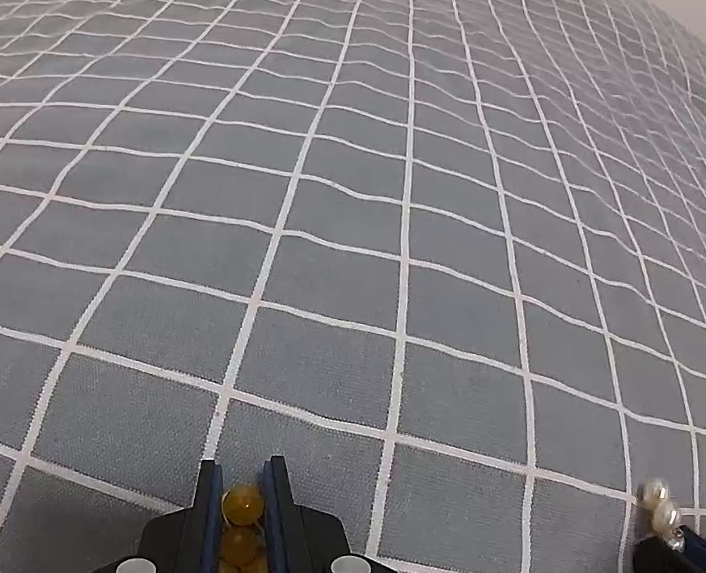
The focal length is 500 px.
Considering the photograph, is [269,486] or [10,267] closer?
[269,486]

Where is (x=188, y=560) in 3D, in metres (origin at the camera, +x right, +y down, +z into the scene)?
(-0.026, 0.045, 0.069)

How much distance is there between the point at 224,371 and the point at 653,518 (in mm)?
165

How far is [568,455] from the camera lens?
15.6 centimetres

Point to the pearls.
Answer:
[661, 508]

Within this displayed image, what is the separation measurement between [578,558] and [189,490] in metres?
0.123

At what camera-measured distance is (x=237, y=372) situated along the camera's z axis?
0.143m

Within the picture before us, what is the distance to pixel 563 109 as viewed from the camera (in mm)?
366

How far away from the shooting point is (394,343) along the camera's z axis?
0.543 feet

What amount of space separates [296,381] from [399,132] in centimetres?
16.8

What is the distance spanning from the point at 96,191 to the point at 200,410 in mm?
112

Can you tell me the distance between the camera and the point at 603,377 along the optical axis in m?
0.185

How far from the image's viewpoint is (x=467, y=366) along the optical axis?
0.167m

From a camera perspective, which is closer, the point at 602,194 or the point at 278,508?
the point at 278,508

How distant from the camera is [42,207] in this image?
0.566 ft

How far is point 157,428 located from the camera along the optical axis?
4.88 inches

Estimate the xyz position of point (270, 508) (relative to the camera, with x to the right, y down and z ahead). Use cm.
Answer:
(-1.5, 4.3, 8.9)

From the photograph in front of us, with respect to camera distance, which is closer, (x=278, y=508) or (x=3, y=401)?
(x=278, y=508)
